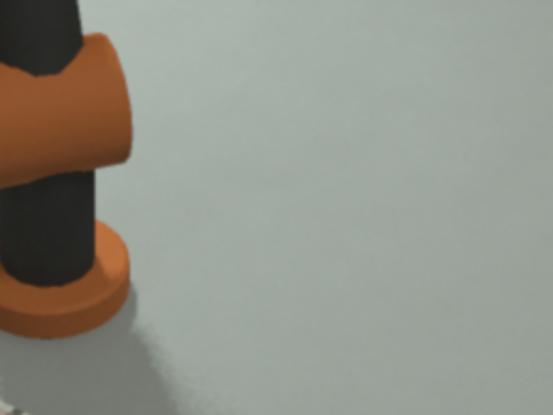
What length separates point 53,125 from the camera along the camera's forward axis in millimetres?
1265

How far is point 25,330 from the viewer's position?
4.481 ft

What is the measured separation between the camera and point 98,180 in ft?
5.084

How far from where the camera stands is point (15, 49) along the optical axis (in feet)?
4.141

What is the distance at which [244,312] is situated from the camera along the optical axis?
1418mm
